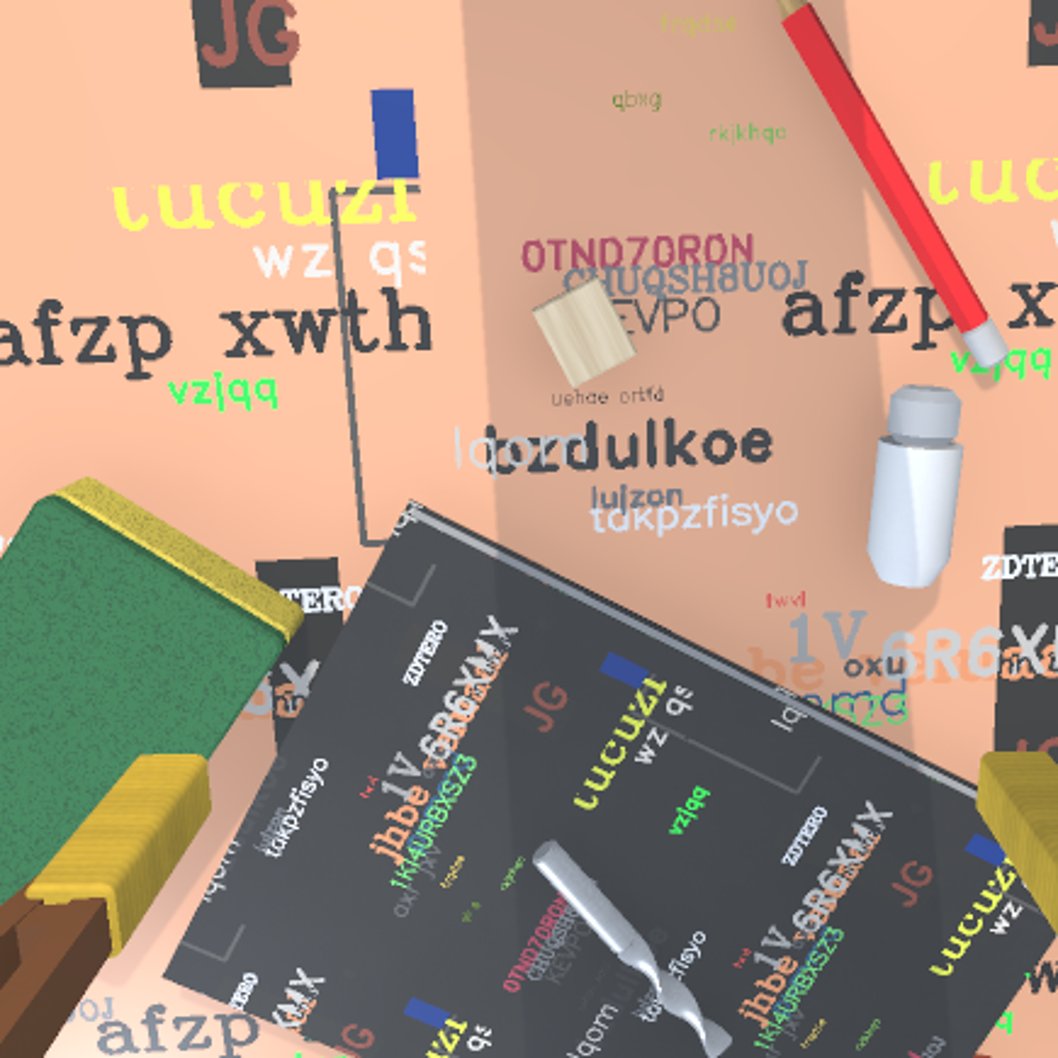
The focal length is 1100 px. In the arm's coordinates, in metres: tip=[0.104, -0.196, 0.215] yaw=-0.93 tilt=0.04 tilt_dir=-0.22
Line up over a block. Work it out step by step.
Block: pixel (584, 331)
Spot straight below the gripper: (576, 493)
Gap right in the image ~ 0.002 m
Gap up in the image ~ 0.042 m
Image right, in the arm's axes = (cos(yaw), sin(yaw)) = (cos(-0.93), sin(-0.93)) = (0.598, -0.802)
Image up, in the arm's axes = (-sin(yaw), cos(yaw)) = (0.802, 0.598)
Move = gap right * image right + gap up * image up = 0.002 * (0.598, -0.802) + 0.042 * (0.802, 0.598) = (0.035, 0.024) m
Target = tip + move = (0.104, -0.196) + (0.035, 0.024) = (0.139, -0.172) m
Distance to move = sqrt(0.035**2 + 0.024**2) = 0.042 m
Lined up to begin with (within 0.02 m)? 0.042 >= 0.02, so no
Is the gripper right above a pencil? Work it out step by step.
Pencil: pixel (886, 171)
Spot straight below the gripper: (576, 493)
Gap right in the image ~ 0.075 m
Gap up in the image ~ 0.082 m
Image right, in the arm's axes = (cos(yaw), sin(yaw)) = (cos(-0.93), sin(-0.93)) = (0.598, -0.802)
Image up, in the arm's axes = (-sin(yaw), cos(yaw)) = (0.802, 0.598)
Move = gap right * image right + gap up * image up = 0.075 * (0.598, -0.802) + 0.082 * (0.802, 0.598) = (0.111, -0.011) m
Target = tip + move = (0.104, -0.196) + (0.111, -0.011) = (0.215, -0.207) m
Distance to move = sqrt(0.111**2 + (-0.011)**2) = 0.112 m
Lined up (within 0.02 m)? 0.112 >= 0.02, so no
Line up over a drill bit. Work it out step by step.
Drill bit: pixel (626, 942)
Spot straight below the gripper: (576, 493)
Gap right in the image ~ 0.013 m
Gap up in the image ~ -0.120 m
Image right, in the arm's axes = (cos(yaw), sin(yaw)) = (cos(-0.93), sin(-0.93)) = (0.598, -0.802)
Image up, in the arm's axes = (-sin(yaw), cos(yaw)) = (0.802, 0.598)
Move = gap right * image right + gap up * image up = 0.013 * (0.598, -0.802) + (-0.120) * (0.802, 0.598) = (-0.088, -0.082) m
Target = tip + move = (0.104, -0.196) + (-0.088, -0.082) = (0.016, -0.278) m
Distance to move = sqrt((-0.088)**2 + (-0.082)**2) = 0.120 m
Lined up to begin with (within 0.02 m)? 0.120 >= 0.02, so no
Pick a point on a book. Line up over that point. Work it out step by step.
Book: pixel (667, 811)
Spot straight below the gripper: (576, 493)
Gap right in the image ~ 0.024 m
Gap up in the image ~ -0.085 m
Image right, in the arm's axes = (cos(yaw), sin(yaw)) = (cos(-0.93), sin(-0.93)) = (0.598, -0.802)
Image up, in the arm's axes = (-sin(yaw), cos(yaw)) = (0.802, 0.598)
Move = gap right * image right + gap up * image up = 0.024 * (0.598, -0.802) + (-0.085) * (0.802, 0.598) = (-0.054, -0.070) m
Target = tip + move = (0.104, -0.196) + (-0.054, -0.070) = (0.050, -0.266) m
Distance to move = sqrt((-0.054)**2 + (-0.070)**2) = 0.088 m
Lined up to begin with (within 0.02 m)? 0.088 >= 0.02, so no
